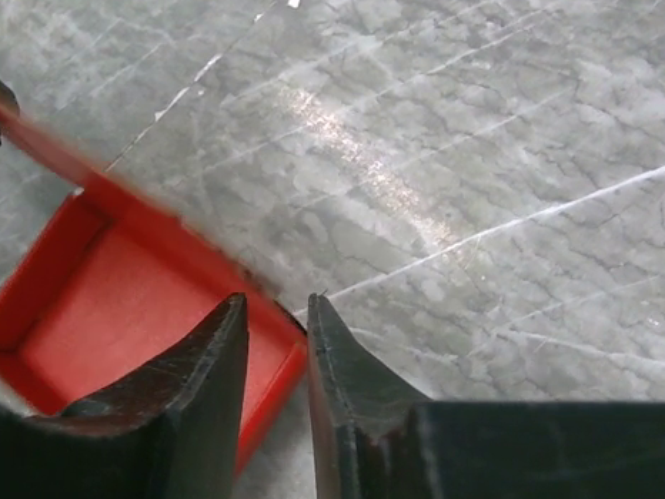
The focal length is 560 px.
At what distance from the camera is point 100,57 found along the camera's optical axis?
28.9cm

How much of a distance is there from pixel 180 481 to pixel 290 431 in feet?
0.482

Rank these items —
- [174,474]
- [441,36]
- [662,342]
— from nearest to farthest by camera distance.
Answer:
[174,474] < [662,342] < [441,36]

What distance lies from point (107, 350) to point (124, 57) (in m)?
0.150

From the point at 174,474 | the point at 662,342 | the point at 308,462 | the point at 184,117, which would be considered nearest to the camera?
the point at 174,474

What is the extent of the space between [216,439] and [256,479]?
0.122 metres

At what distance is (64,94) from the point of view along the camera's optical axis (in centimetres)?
29.0

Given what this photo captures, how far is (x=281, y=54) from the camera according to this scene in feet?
0.849

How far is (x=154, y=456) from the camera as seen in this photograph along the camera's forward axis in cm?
6.6

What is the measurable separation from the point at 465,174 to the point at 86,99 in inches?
7.79

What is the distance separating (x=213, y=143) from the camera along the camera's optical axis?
0.845 ft

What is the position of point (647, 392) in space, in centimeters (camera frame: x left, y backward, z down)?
(-10.4, -19.3, 4.7)

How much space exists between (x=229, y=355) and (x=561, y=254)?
139 millimetres

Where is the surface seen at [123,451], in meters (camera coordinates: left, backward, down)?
(0.021, -0.054, 0.020)

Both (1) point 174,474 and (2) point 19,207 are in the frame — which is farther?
(2) point 19,207

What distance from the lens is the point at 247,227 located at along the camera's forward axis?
24.4cm

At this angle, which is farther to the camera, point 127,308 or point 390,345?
point 127,308

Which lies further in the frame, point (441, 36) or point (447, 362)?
point (441, 36)

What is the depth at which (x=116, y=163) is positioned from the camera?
0.271m

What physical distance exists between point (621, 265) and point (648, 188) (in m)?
0.030

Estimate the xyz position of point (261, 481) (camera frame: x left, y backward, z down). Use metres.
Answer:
(0.028, -0.219, 0.090)

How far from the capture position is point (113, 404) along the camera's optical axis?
0.247 feet

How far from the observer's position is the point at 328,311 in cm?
13.0
